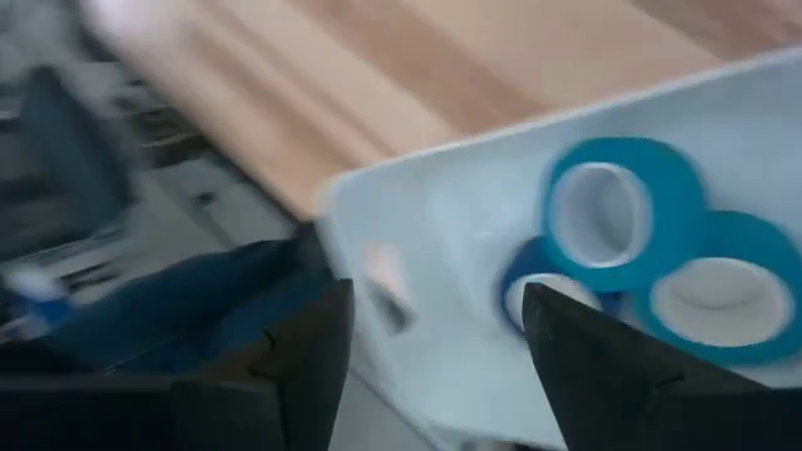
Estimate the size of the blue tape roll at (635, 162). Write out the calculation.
True span: about 6.1 cm
Edge pixels: (624, 138), (624, 291)
Span in the image = 291 - 138 = 153 px
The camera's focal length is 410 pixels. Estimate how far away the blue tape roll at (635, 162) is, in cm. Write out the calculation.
Depth = focal length * true span / span in the image = 410 * 6.1 / 153 = 16.3 cm
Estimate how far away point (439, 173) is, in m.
0.236
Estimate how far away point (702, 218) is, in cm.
15.3
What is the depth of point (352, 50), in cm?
23.6
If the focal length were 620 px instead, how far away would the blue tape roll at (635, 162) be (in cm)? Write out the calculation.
Depth = focal length * true span / span in the image = 620 * 6.1 / 153 = 24.7 cm
